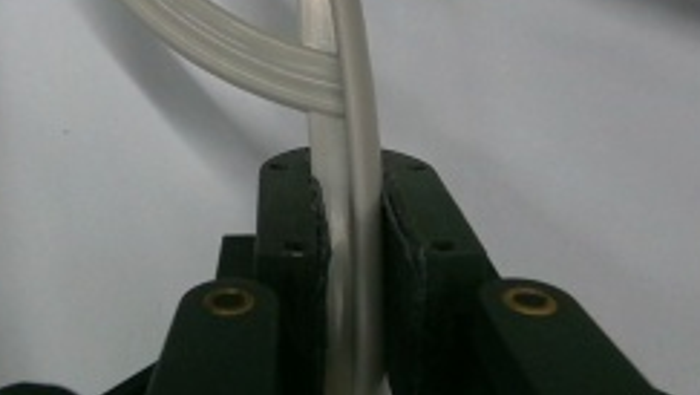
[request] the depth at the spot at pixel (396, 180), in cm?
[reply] 8.9 cm
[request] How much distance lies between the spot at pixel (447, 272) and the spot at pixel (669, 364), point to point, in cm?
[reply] 5.9 cm
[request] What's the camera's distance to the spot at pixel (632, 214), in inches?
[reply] 4.6 in
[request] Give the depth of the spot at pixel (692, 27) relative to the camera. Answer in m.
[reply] 0.125 m
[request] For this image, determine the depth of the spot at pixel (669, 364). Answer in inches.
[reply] 4.4 in
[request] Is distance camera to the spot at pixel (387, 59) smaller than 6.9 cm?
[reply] no
